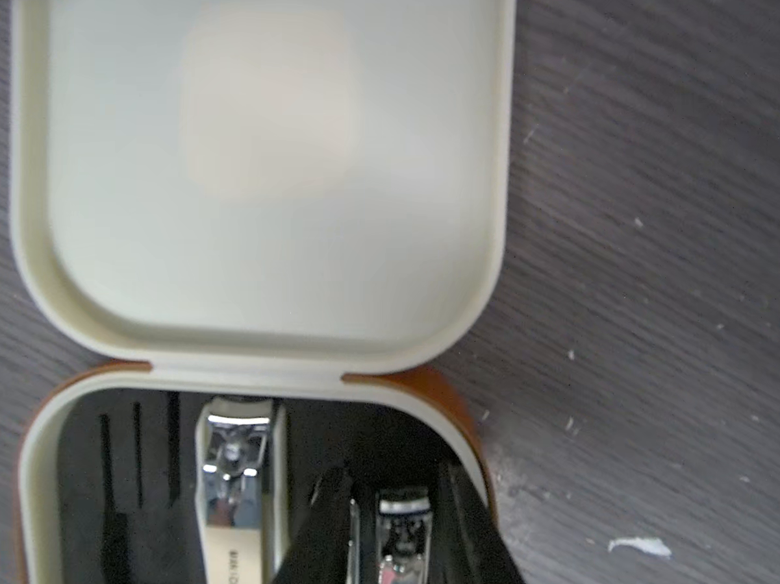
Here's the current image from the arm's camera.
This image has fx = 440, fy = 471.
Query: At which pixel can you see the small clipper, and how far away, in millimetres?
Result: (401,553), 68 millimeters
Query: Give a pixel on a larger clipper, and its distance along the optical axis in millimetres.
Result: (234,485), 96 millimeters
